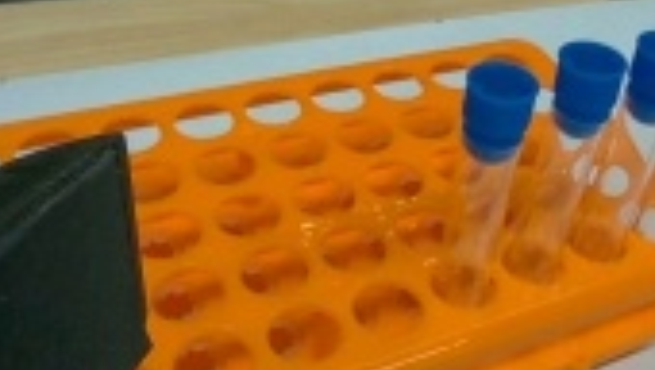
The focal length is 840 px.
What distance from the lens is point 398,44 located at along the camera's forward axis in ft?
1.326

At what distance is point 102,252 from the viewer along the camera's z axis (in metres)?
0.084

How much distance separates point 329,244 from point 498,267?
4.8 centimetres

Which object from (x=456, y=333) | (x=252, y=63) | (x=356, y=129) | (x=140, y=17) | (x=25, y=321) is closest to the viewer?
(x=25, y=321)

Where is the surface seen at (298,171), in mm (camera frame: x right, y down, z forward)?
(-8, -4, 256)

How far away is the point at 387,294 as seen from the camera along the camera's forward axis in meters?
0.226

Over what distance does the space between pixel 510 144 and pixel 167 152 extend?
11.7cm

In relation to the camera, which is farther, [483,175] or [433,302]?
[433,302]

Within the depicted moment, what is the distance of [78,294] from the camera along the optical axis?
8.1cm

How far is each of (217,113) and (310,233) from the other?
6.5 cm

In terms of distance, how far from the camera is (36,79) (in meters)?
0.370

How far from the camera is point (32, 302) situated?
0.074 m

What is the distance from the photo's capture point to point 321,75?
29.4 centimetres

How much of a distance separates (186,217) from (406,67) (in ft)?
0.338

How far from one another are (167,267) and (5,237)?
159 mm

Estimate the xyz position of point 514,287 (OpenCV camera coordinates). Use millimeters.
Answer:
(51, 28, 225)

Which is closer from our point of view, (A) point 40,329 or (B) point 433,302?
(A) point 40,329

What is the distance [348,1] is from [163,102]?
0.706 ft

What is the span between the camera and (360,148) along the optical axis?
0.277 metres

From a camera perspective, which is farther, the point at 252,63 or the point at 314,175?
the point at 252,63

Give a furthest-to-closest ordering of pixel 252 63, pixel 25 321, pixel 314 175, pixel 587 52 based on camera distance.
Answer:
pixel 252 63, pixel 314 175, pixel 587 52, pixel 25 321

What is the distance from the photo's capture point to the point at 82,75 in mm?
371

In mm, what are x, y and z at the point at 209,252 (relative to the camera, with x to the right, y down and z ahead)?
(-30, 18, 232)
